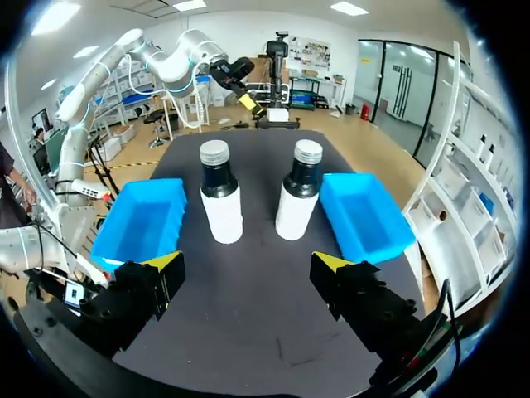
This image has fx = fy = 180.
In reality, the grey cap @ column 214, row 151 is 39 millimeters wide.
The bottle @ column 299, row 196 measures 61 millimeters across.
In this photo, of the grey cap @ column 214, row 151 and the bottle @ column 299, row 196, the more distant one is the bottle.
